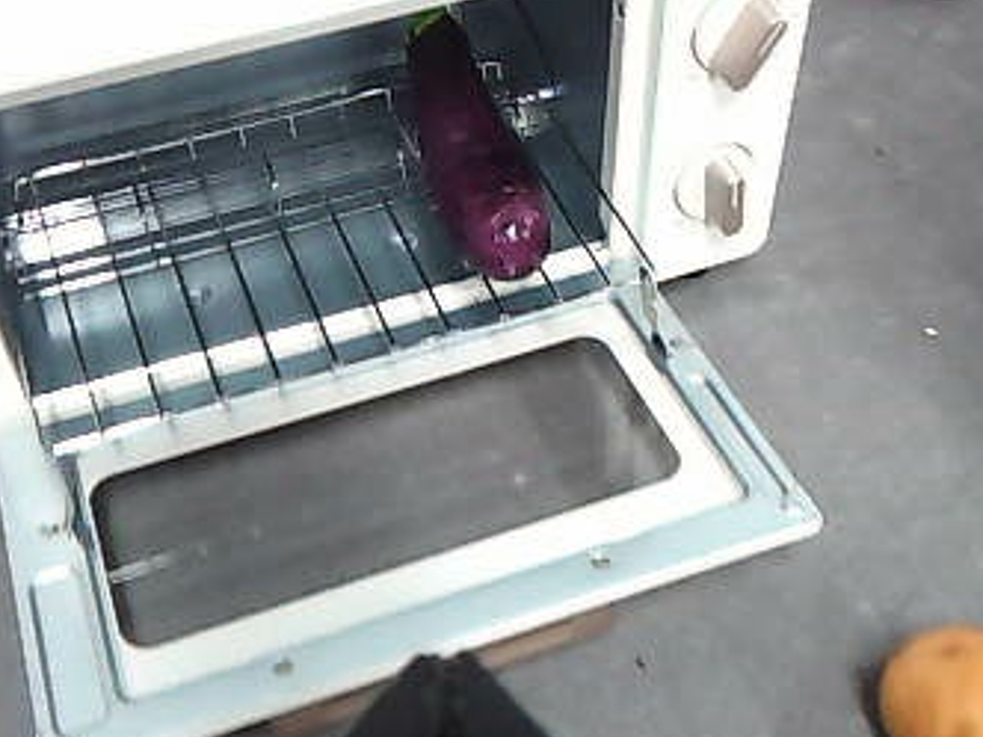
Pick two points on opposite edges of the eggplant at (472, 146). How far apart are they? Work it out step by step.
Real size ≈ 4.0 cm
Edge pixels: (424, 173), (510, 127)
Size in the image = √((510 - 424)² + (173 - 127)²) = 98 px
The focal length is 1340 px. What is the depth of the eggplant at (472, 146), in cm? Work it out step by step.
Distance from the camera = focal length × real size / size in the image = 1340 × 4.0 / 98 = 54.7 cm
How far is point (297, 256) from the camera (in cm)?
61.7
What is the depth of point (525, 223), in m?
0.53
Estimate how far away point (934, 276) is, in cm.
64.4
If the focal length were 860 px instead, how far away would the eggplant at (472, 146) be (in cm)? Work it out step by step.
Distance from the camera = focal length × real size / size in the image = 860 × 4.0 / 98 = 35.1 cm
